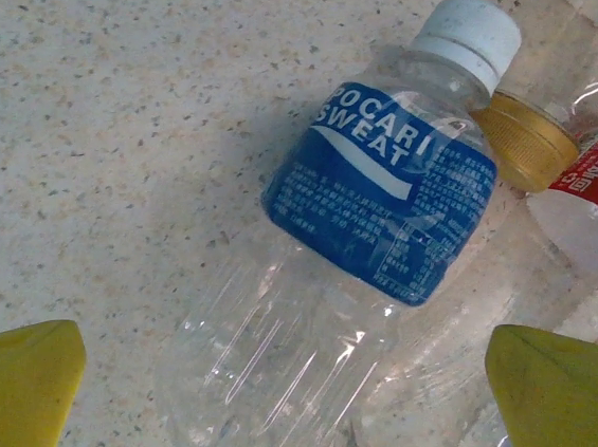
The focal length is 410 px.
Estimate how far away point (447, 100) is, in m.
0.118
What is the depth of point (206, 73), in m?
0.161
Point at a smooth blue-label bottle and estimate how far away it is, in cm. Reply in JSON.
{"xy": [380, 192], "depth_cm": 10.8}
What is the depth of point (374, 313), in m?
0.177
